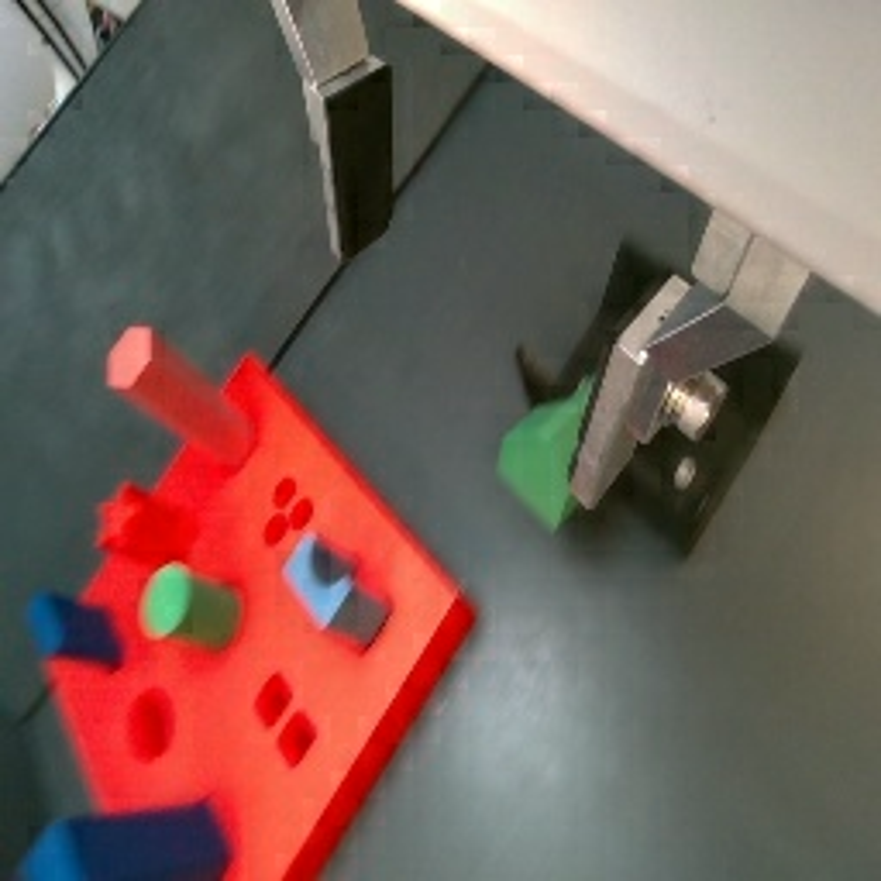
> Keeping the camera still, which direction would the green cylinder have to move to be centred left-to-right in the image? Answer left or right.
Right
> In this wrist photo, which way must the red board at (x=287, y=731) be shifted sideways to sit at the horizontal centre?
Right
